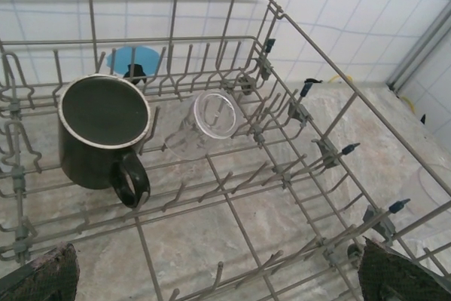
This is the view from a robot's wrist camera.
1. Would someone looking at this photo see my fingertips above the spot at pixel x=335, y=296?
yes
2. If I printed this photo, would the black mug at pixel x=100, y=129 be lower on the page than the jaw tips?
no
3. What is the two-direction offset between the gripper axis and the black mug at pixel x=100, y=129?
0.102 m to the left, then 0.023 m down
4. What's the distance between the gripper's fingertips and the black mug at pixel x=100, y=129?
approx. 0.197 m
